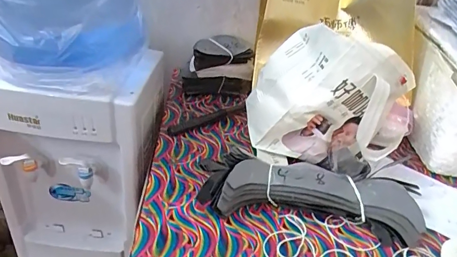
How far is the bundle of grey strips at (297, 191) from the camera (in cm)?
55.8
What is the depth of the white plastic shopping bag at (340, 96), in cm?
64.1
